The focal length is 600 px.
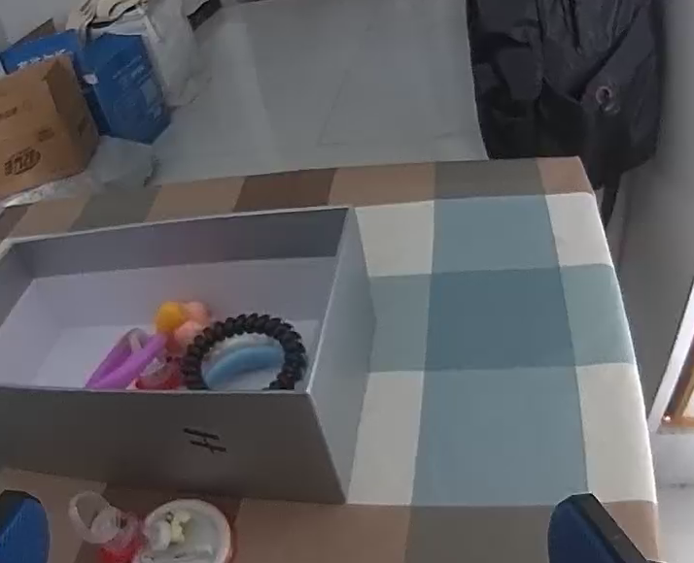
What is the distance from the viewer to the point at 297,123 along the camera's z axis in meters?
1.404

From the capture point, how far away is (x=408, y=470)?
0.694 ft

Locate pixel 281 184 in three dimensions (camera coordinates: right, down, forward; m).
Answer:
(-0.042, -0.063, 0.385)

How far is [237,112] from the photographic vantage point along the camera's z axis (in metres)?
1.525

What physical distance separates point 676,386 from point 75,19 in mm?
1552

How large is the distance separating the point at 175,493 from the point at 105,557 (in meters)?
0.039

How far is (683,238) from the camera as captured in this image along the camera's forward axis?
0.425 m

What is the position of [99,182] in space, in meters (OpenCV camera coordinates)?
(-0.504, -0.209, 1.149)

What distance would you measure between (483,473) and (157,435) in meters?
0.116

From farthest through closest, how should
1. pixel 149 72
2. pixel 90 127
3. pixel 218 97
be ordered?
pixel 218 97 > pixel 149 72 > pixel 90 127

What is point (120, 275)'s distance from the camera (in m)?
0.280

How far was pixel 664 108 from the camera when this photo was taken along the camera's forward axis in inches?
17.90

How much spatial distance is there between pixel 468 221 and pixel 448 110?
109.5 cm

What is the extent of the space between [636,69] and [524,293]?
0.285 meters

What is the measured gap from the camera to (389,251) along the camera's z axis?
0.311 meters

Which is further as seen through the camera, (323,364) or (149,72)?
(149,72)

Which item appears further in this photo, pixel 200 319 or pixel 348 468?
pixel 200 319

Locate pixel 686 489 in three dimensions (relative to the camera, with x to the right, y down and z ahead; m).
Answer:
(0.395, 0.229, 0.579)

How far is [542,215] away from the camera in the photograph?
30.9 cm

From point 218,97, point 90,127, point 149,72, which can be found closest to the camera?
point 90,127

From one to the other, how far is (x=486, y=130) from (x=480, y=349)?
370 millimetres

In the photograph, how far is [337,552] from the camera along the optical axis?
190 millimetres
